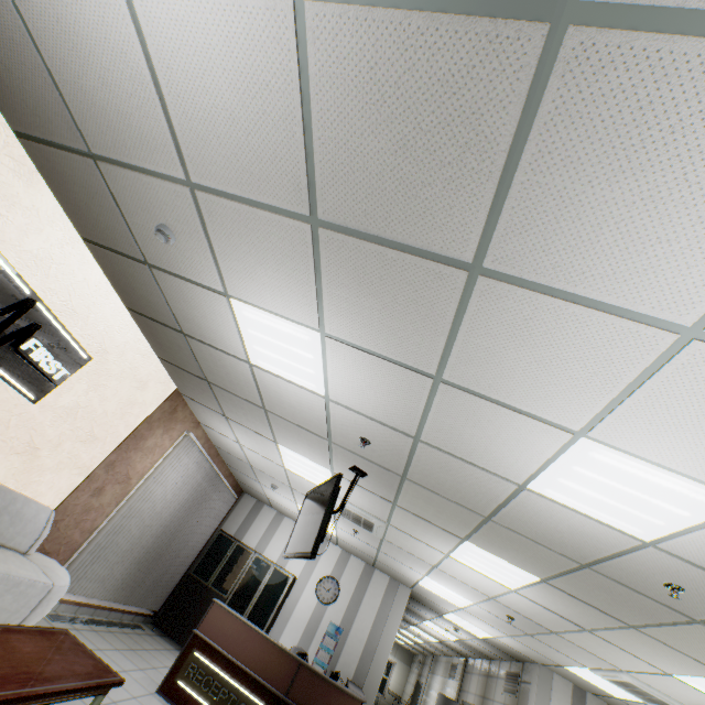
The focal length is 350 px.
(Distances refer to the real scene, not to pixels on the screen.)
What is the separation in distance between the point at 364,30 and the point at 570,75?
2.61 feet

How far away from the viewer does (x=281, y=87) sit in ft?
5.58

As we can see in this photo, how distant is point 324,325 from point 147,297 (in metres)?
2.46

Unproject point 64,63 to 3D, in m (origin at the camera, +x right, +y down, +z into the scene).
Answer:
(-1.81, -1.82, 2.22)

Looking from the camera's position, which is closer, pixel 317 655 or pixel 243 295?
pixel 243 295

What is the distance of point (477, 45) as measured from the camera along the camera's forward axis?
50.2 inches

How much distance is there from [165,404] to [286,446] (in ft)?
7.25

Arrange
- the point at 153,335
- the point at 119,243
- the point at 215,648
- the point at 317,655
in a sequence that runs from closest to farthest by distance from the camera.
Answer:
the point at 119,243, the point at 153,335, the point at 215,648, the point at 317,655

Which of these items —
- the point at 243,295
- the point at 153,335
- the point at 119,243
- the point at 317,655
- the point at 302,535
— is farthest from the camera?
the point at 317,655

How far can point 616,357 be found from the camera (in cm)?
187

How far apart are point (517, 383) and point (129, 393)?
17.0 ft

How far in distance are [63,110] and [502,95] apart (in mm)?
2991

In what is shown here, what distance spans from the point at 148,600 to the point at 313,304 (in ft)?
26.7

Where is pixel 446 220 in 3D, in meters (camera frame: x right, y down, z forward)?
(0.48, -0.66, 1.78)

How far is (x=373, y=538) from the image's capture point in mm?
6785

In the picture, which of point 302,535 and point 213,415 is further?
point 213,415

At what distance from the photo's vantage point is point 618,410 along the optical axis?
82.4 inches

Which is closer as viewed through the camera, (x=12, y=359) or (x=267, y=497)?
(x=12, y=359)

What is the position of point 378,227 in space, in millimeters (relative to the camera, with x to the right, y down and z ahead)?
(146, -705, 1988)

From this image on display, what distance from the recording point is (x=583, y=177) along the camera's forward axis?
140 cm

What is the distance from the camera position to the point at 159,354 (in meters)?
5.18

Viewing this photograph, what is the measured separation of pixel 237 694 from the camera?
190 inches

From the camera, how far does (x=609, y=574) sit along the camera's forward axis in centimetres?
351
